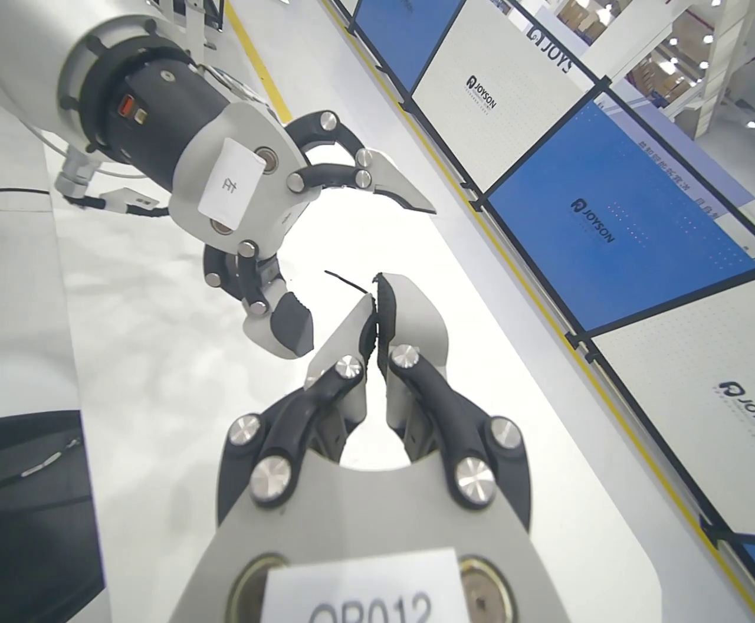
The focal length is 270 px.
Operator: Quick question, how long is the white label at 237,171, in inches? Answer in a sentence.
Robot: Physically, the white label at 237,171 is about 1.5 in in length.
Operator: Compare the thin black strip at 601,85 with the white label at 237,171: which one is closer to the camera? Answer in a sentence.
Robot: From the camera's viewpoint, the closer of the thin black strip at 601,85 and the white label at 237,171 is the white label.
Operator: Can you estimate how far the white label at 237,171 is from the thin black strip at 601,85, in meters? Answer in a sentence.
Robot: The Euclidean distance from the thin black strip at 601,85 to the white label at 237,171 measures 2.451 m.
